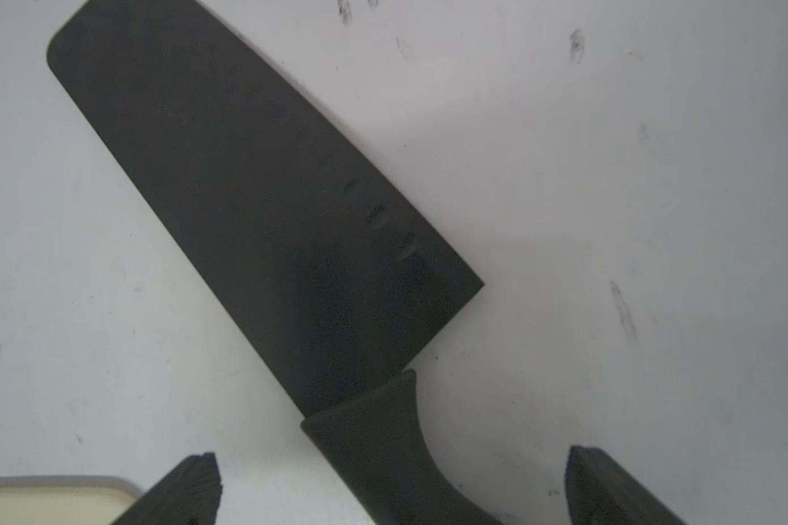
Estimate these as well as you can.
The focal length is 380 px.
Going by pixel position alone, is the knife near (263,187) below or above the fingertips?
above

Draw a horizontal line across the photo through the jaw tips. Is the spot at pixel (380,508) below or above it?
below

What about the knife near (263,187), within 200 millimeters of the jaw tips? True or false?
true

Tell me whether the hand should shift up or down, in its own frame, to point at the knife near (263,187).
up

